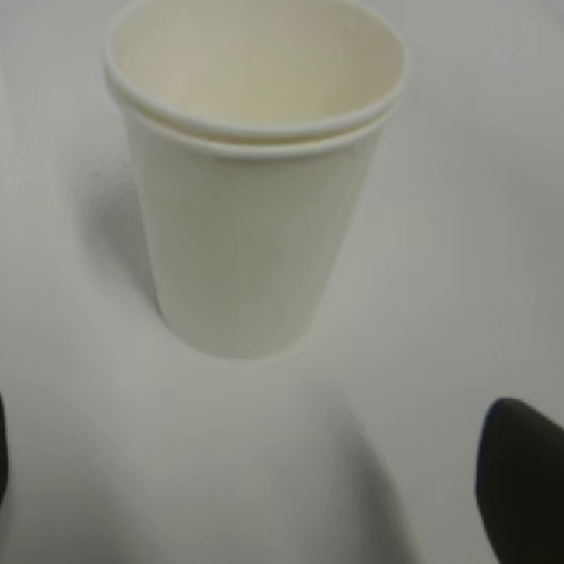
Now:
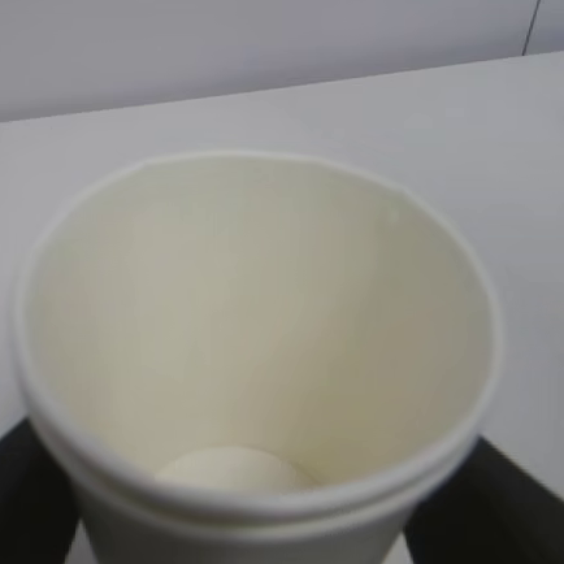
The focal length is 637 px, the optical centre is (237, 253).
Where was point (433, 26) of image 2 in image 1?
out of view
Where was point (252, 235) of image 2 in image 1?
[232, 37]
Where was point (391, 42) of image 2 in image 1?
out of view
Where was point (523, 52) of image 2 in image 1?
out of view
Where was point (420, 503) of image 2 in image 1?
on the gripper
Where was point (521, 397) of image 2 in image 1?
[441, 194]
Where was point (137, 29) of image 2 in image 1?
out of view
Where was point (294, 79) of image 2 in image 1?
out of view
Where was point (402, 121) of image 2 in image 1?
out of view
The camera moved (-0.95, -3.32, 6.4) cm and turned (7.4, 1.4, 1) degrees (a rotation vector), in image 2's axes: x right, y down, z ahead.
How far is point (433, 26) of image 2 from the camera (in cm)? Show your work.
Same point in image 1: out of view, so can't triangulate
Estimated depth ≈ 42.6 cm
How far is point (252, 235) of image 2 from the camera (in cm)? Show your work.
Same point in image 1: (232, 37)
Lens distortion: small
With the camera's turn undone = (232, 37) rotated by (-7.4, -1.4, -1) degrees = (214, 126)
Parallax in y = 126 - 235 = -109 px
Pixels from centre = 126 - 253 = -127 px
Depth = (focal length · move down - pixels from centre · move ahead) / parallax = (637 · (-3.32) - (-127) · 6.4) / (-109) = (-2114.84 - (-812.8)) / (-109) = -1302.04 / (-109) = 11.9 cm
